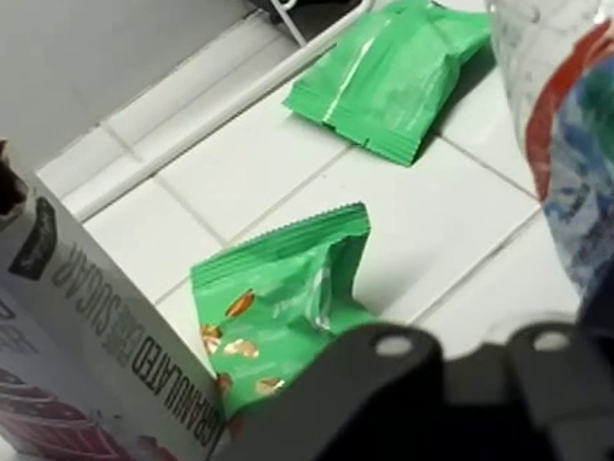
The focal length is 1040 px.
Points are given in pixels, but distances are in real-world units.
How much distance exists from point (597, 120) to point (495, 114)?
0.37 meters

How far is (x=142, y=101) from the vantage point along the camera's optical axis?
62.6 cm

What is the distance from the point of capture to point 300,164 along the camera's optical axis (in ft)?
1.77

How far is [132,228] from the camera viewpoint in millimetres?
558

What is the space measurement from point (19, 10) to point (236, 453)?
1.637 ft

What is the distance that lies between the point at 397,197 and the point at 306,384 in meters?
0.38

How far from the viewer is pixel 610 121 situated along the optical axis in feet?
0.48

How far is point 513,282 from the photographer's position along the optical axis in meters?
0.44

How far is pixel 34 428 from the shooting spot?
45.5 centimetres

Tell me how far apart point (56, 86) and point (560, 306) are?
0.50 meters

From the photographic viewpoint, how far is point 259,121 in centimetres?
57.4

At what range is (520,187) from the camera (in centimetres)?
47.4

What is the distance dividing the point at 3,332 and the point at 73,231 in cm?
4.3

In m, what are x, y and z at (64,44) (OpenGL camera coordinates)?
(-0.129, 0.102, -0.591)

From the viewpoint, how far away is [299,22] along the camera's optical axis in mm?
603

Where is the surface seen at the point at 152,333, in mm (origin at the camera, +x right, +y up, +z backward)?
(-56, -38, -410)

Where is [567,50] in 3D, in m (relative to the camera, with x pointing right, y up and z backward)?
(0.040, 0.027, -0.154)
